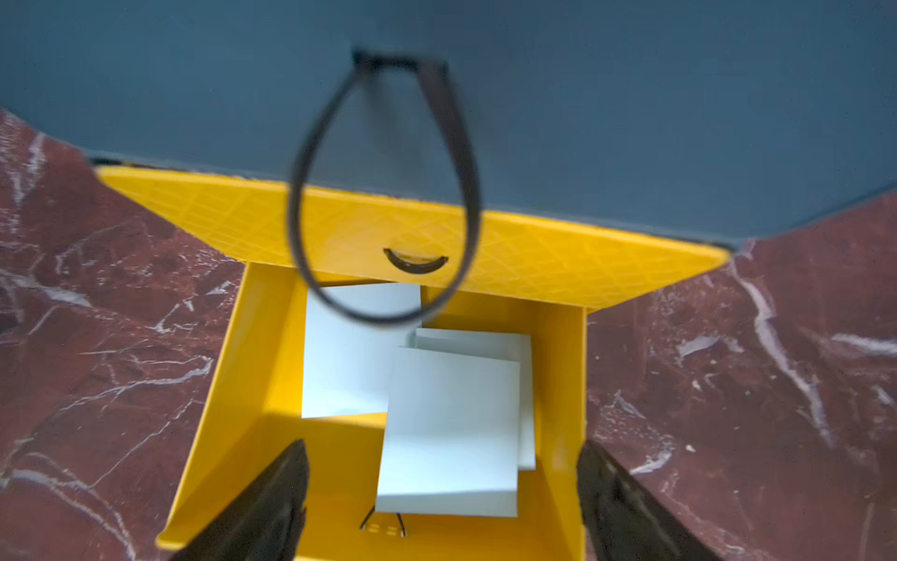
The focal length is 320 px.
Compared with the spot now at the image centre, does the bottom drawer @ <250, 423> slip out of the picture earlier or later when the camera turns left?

later

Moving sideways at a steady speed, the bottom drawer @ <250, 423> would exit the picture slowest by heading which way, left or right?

right

